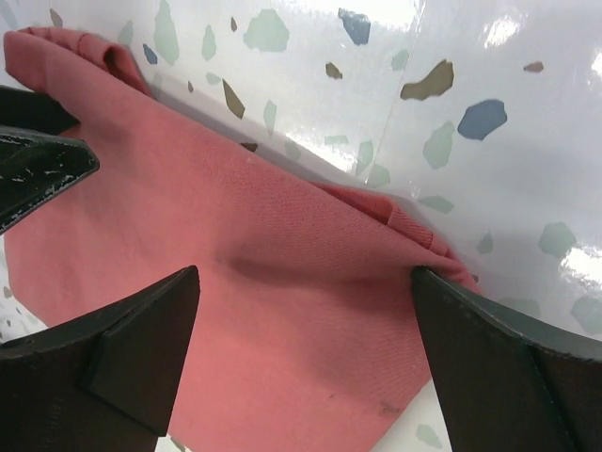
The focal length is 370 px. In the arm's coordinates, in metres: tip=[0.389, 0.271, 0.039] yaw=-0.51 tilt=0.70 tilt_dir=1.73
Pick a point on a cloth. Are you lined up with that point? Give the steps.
Cloth: pixel (306, 362)
Where the gripper would land if lowered straight down: (315, 267)
Error right in the image ≈ -0.005 m
Error up in the image ≈ -0.052 m
Image right, in the arm's axes = (cos(yaw), sin(yaw)) = (cos(-0.51), sin(-0.51)) = (0.873, -0.488)
Image up, in the arm's axes = (-sin(yaw), cos(yaw)) = (0.488, 0.873)
Move = error right × image right + error up × image up = -0.005 × (0.873, -0.488) + (-0.052) × (0.488, 0.873) = (-0.030, -0.043) m
Goal = tip + move = (0.389, 0.271) + (-0.030, -0.043) = (0.359, 0.228) m
Length of the move = √((-0.030)² + (-0.043)²) = 0.052 m
Lined up (within 0.02 m)? 0.052 ≥ 0.02, so no
